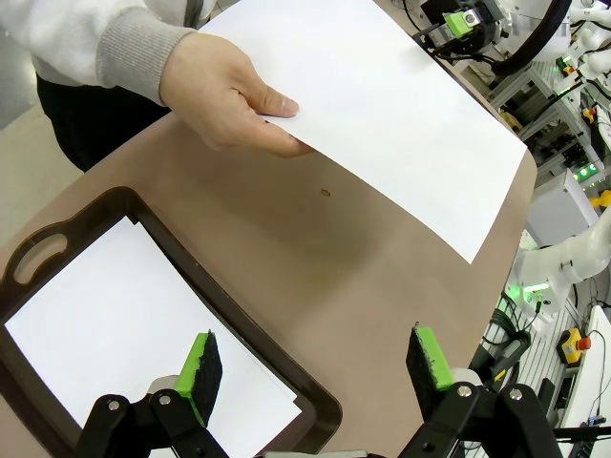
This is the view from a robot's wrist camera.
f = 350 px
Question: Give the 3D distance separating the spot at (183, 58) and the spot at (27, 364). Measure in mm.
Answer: It's about 363 mm.

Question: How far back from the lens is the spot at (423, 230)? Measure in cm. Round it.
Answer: 54 cm or so.

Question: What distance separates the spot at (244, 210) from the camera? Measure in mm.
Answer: I'd say 443 mm.

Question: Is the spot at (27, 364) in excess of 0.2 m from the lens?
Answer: Yes

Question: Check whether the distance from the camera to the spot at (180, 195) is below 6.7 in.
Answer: No

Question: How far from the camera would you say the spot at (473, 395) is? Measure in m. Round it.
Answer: Depth: 0.09 m.

